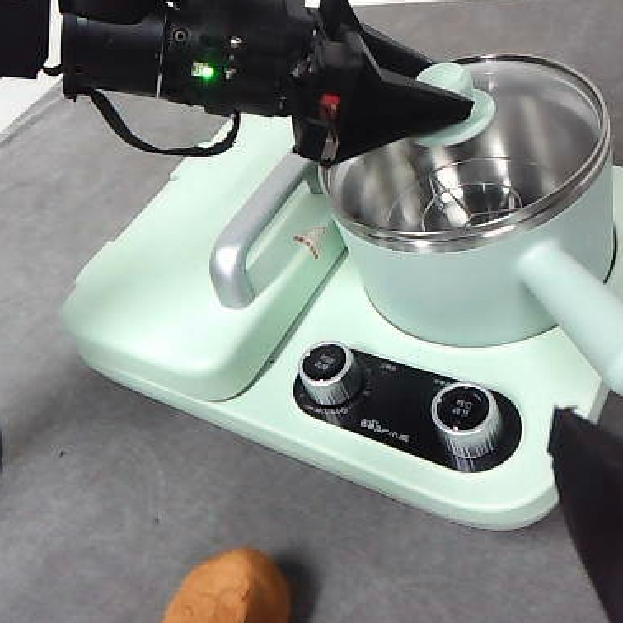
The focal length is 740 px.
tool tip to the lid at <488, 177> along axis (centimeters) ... 31.4
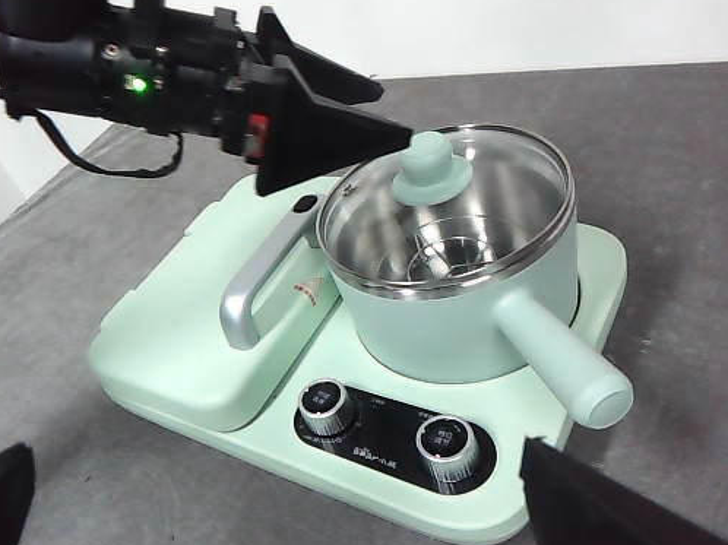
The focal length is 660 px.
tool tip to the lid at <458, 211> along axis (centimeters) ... 30.7
